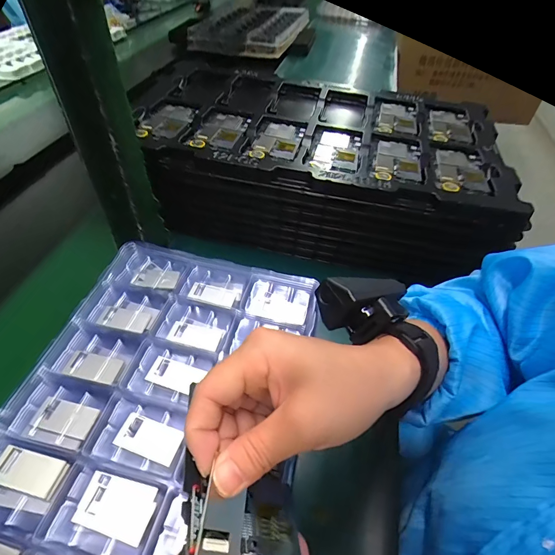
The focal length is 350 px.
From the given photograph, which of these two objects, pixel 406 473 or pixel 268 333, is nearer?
pixel 268 333

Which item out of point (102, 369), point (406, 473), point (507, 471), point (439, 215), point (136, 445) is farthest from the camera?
point (439, 215)

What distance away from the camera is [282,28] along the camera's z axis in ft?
3.95

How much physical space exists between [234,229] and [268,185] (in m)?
0.10

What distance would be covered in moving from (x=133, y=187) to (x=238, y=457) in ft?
0.99

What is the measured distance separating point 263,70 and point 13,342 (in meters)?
0.82

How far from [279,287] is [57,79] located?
26.0 centimetres

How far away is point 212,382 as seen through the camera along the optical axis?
6.92 inches

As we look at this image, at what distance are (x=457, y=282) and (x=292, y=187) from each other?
0.22 meters

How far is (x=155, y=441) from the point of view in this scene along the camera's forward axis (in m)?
0.24

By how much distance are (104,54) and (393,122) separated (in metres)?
0.44

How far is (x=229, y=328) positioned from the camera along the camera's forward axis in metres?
0.31

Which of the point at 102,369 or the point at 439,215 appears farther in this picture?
the point at 439,215

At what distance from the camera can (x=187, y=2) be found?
5.159 feet

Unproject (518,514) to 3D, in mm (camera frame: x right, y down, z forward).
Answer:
(127, 124, 183)

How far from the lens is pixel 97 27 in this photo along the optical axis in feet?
0.92

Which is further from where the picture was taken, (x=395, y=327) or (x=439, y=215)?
(x=439, y=215)

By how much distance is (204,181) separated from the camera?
45.7cm

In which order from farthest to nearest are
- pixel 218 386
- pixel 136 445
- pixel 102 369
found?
pixel 102 369 → pixel 136 445 → pixel 218 386

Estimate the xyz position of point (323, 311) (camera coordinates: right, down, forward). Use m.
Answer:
(0.032, 0.024, 0.243)

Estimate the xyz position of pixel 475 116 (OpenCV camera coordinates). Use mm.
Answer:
(323, -262, 568)

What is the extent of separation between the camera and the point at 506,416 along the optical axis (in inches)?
8.77

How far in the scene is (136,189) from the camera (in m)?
0.38
